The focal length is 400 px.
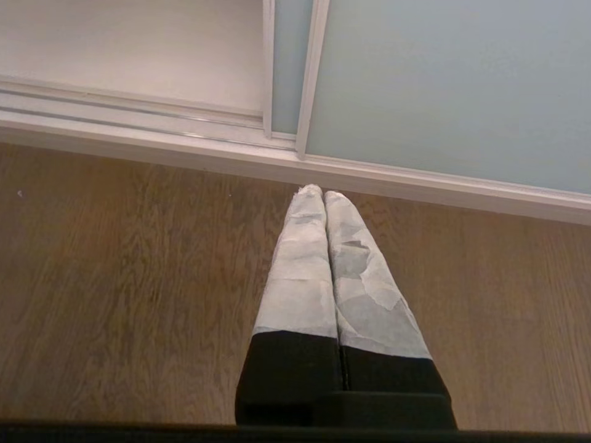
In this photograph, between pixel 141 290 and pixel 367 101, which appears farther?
pixel 141 290

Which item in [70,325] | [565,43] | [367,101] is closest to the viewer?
[565,43]

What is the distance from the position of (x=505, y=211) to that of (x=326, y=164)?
36.8cm

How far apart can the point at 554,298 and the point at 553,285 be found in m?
0.023

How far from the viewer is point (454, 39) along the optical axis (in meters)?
0.472

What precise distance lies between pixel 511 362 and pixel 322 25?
24.57 inches

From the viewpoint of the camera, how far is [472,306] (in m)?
0.722

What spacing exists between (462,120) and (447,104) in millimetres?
42

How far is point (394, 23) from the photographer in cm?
46.2

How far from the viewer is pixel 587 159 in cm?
63.8

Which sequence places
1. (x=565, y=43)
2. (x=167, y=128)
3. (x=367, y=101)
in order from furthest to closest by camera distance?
(x=167, y=128), (x=367, y=101), (x=565, y=43)

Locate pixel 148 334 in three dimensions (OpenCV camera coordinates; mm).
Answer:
(-245, 188, 652)

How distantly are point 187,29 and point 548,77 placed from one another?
0.675m

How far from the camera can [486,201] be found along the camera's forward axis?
768 millimetres

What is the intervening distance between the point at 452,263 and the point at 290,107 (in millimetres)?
412

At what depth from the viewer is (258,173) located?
0.776 meters

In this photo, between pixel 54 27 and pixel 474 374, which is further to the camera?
pixel 54 27

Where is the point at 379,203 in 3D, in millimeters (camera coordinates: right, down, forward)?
(163, -35, 782)

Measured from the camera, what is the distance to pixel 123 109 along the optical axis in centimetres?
75.1

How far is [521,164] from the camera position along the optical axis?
66.7 centimetres

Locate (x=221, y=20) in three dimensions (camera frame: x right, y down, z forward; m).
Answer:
(-0.159, -0.433, 0.851)

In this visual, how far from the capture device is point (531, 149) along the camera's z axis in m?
0.631
